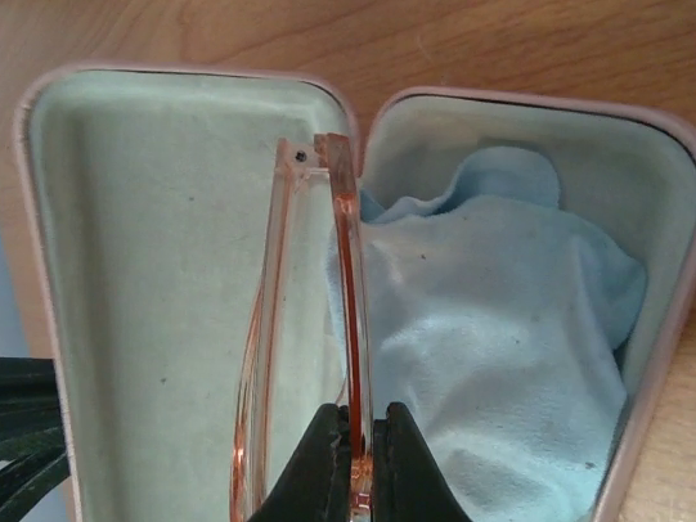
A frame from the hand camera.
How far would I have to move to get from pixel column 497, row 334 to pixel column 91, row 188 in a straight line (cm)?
About 9.7 cm apart.
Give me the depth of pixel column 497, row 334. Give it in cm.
Approximately 9.9 cm.
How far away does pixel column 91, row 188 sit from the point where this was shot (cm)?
11.8 cm from the camera.
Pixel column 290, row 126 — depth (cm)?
It's roughly 12.7 cm from the lens.
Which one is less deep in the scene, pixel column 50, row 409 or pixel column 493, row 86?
Pixel column 493, row 86, by the look of it.
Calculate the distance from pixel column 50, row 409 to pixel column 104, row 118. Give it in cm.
Looks like 7.6 cm.
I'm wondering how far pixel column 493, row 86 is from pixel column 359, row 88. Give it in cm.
Around 4.0 cm, point to point.
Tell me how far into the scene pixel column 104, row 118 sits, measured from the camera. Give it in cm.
Somewhere near 11.5 cm.
